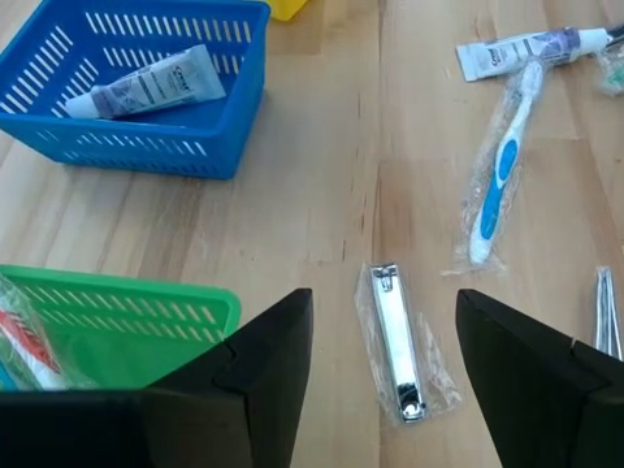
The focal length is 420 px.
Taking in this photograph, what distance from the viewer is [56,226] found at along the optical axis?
27.2 cm

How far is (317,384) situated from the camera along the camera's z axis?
8.22 inches

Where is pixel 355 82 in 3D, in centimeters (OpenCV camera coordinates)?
(3.2, -11.1, 30.8)

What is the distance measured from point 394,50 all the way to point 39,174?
26.6cm

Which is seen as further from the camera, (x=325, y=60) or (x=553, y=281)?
(x=325, y=60)

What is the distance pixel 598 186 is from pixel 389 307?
0.512 feet

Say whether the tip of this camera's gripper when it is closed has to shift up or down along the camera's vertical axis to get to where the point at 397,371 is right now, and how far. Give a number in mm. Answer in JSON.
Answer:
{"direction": "down", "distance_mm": 46}

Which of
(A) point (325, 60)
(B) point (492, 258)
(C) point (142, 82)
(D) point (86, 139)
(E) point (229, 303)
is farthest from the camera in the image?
(A) point (325, 60)

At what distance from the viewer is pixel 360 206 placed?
10.10 inches

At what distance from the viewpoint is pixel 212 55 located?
0.304 m

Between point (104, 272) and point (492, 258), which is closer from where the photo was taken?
point (492, 258)

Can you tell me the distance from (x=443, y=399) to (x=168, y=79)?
0.856 ft

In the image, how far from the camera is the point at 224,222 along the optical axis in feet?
0.855

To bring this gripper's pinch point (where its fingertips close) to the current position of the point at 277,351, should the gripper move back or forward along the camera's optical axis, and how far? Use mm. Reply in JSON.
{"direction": "back", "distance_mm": 34}

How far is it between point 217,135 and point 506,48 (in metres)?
0.222

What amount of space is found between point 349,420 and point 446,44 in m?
0.279

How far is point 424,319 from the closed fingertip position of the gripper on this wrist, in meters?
0.119

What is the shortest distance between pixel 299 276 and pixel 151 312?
0.079 meters

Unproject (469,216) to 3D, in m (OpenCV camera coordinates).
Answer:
(0.094, -0.010, 0.244)

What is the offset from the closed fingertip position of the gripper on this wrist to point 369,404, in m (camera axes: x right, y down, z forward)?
(0.008, 0.063, 0.093)

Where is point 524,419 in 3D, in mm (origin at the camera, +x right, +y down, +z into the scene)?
(37, 33, 70)

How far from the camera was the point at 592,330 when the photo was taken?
0.670 ft

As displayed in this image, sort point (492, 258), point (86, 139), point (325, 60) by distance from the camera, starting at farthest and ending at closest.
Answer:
point (325, 60) > point (86, 139) > point (492, 258)

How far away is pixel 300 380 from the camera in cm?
9.2

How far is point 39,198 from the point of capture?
0.285m

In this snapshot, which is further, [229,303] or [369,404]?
[369,404]

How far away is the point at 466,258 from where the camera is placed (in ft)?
0.760
